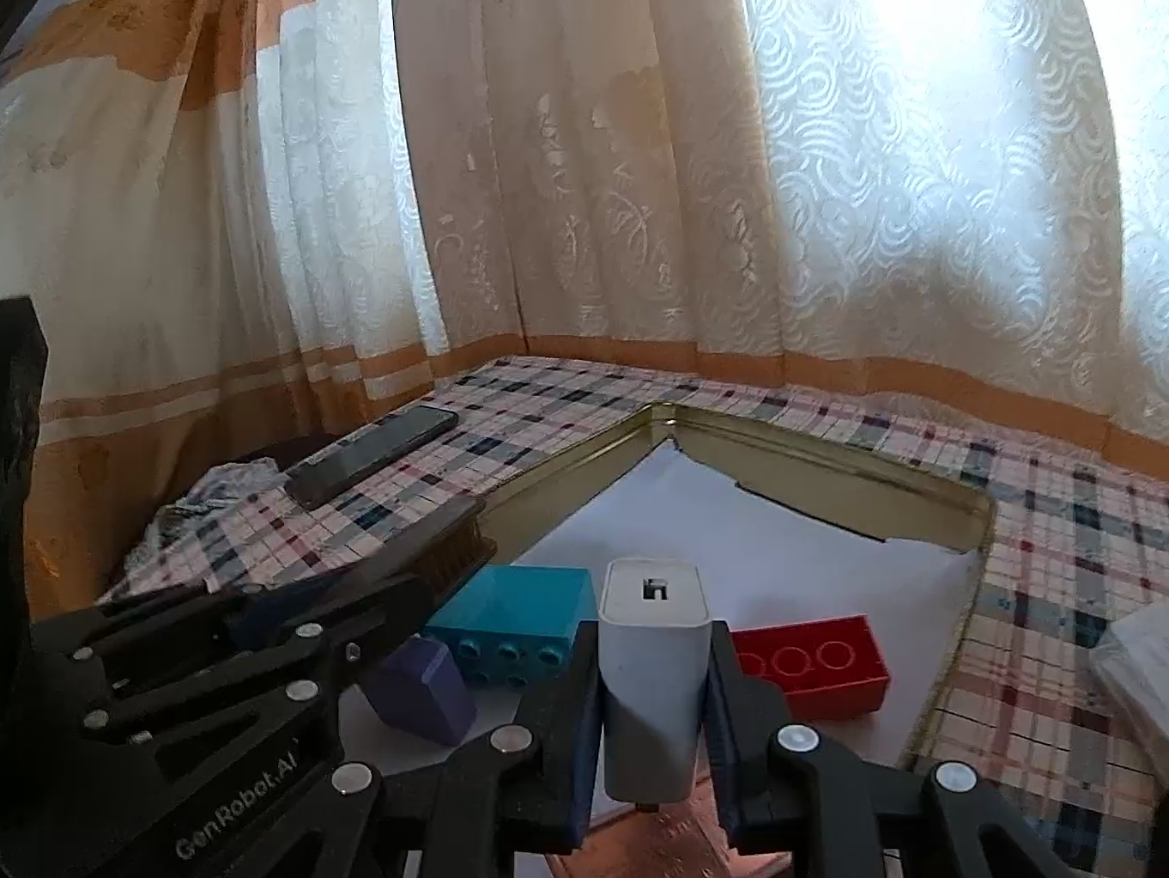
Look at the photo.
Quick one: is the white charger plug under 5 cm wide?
Yes
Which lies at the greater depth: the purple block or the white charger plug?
purple block
